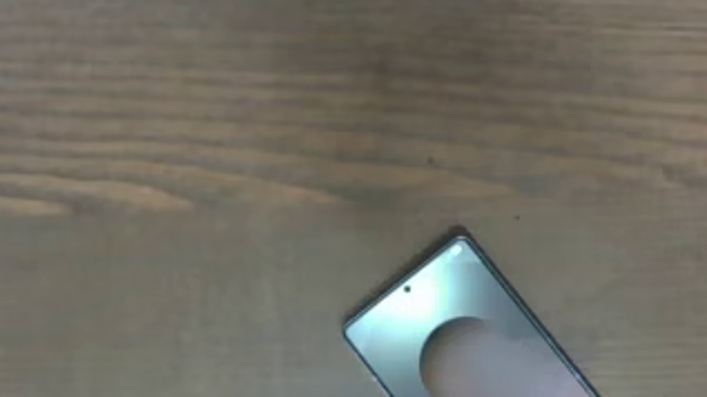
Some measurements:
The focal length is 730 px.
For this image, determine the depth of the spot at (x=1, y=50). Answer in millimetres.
Close to 404 millimetres.
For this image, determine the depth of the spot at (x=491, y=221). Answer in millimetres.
Close to 365 millimetres.
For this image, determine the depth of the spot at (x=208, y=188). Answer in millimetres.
Close to 379 millimetres.
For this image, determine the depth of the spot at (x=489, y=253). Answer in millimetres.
Close to 361 millimetres.
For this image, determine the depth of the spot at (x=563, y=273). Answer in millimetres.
Close to 356 millimetres.
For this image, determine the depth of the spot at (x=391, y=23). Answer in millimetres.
Close to 394 millimetres.
